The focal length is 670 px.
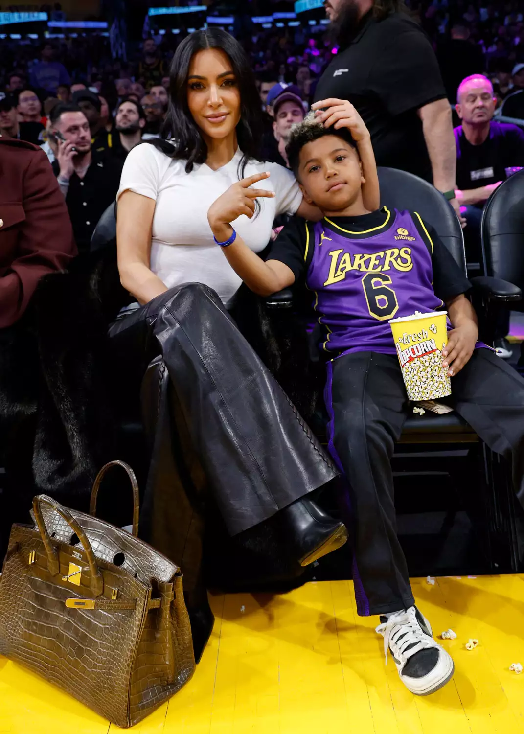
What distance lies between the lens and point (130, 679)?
126 centimetres

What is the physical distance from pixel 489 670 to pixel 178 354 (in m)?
0.92

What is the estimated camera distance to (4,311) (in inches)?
68.2

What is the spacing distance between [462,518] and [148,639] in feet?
3.74

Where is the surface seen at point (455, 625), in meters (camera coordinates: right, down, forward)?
(0.45, 0.60, 1.56)

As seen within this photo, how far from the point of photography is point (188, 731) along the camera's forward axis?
129 centimetres

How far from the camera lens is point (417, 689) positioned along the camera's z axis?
132 cm

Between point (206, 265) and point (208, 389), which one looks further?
point (206, 265)

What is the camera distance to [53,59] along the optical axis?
7.94 m

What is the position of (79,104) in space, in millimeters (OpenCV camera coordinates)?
(-1253, -1802, 4633)

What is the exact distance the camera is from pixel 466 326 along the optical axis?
5.73ft

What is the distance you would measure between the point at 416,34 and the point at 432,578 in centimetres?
178

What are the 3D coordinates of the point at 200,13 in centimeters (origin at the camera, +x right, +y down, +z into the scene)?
(-75, -431, 824)

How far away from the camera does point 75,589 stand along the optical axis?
1.34 m

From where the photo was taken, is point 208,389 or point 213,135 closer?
point 208,389

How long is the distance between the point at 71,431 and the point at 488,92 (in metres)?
3.40

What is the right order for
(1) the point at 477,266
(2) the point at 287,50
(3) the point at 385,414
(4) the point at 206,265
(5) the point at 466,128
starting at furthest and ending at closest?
(2) the point at 287,50, (5) the point at 466,128, (1) the point at 477,266, (4) the point at 206,265, (3) the point at 385,414

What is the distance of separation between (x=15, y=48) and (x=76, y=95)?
3.96m

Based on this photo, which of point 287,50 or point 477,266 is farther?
point 287,50

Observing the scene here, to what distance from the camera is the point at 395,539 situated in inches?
56.7

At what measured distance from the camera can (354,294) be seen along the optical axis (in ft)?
5.78

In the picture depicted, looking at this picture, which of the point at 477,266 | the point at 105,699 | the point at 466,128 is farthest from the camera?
the point at 466,128

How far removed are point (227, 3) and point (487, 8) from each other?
313 cm
